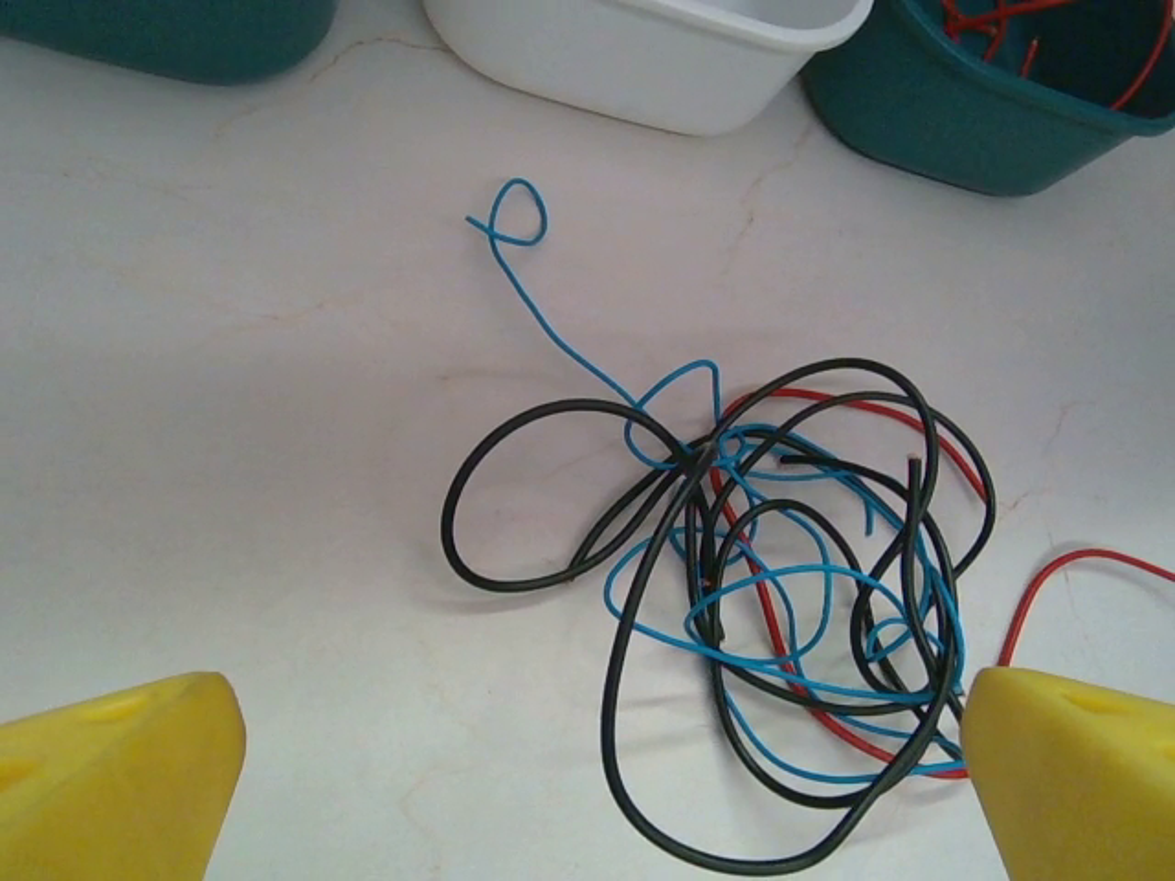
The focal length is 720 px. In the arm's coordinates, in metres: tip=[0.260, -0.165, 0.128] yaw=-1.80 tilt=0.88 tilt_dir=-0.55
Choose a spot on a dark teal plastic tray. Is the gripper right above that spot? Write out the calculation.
Dark teal plastic tray: pixel (911, 100)
Where the gripper would land: (450, 715)
Error right in the image ≈ 0.157 m
Error up in the image ≈ 0.224 m
Image right, in the arm's axes = (cos(yaw), sin(yaw)) = (cos(-1.80), sin(-1.80)) = (-0.227, -0.974)
Image up, in the arm's axes = (-sin(yaw), cos(yaw)) = (0.974, -0.227)
Move = error right * image right + error up * image up = 0.157 * (-0.227, -0.974) + 0.224 * (0.974, -0.227) = (0.183, -0.204) m
Target = tip + move = (0.260, -0.165) + (0.183, -0.204) = (0.443, -0.369) m
Distance to move = sqrt(0.183^2 + (-0.204)^2) = 0.274 m
Lined up (within 0.02 m)? 0.274 >= 0.02, so no
